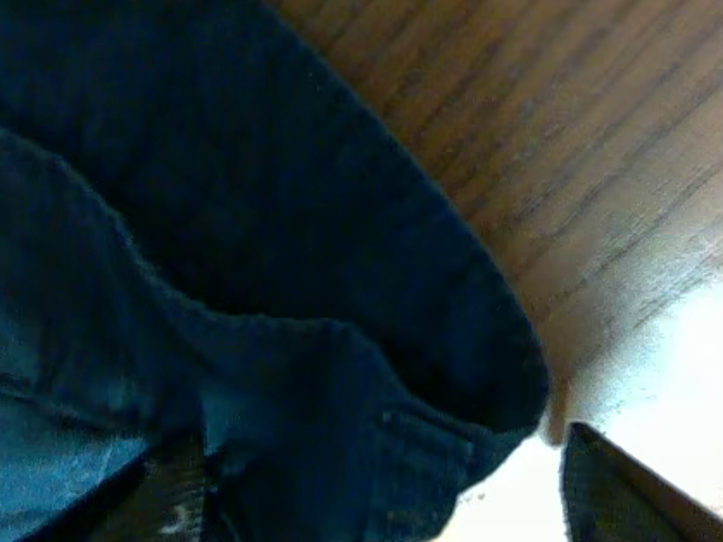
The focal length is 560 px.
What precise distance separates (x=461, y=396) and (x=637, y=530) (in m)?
0.036

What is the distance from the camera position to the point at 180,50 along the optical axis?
0.083m

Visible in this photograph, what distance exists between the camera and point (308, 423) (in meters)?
0.094

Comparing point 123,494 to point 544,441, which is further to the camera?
point 544,441

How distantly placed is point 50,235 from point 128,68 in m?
0.031

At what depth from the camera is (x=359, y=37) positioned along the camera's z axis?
81mm

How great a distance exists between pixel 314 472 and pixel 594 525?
44mm

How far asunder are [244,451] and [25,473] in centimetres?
4.3

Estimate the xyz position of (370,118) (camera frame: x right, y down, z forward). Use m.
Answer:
(0.001, -0.023, 0.083)

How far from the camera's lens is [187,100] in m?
0.085

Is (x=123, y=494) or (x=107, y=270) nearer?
(x=123, y=494)

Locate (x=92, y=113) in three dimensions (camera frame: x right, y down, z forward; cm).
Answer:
(-4.1, -2.4, 8.7)

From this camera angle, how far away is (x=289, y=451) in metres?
0.096

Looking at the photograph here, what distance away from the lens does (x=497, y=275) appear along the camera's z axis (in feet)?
0.290

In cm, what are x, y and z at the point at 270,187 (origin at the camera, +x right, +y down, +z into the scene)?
(-1.4, -1.3, 8.9)

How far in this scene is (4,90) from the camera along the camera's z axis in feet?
0.284

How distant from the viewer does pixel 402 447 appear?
0.291 feet

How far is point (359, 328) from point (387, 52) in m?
0.043

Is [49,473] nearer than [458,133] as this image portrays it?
No

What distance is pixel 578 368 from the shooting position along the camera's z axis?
96 millimetres
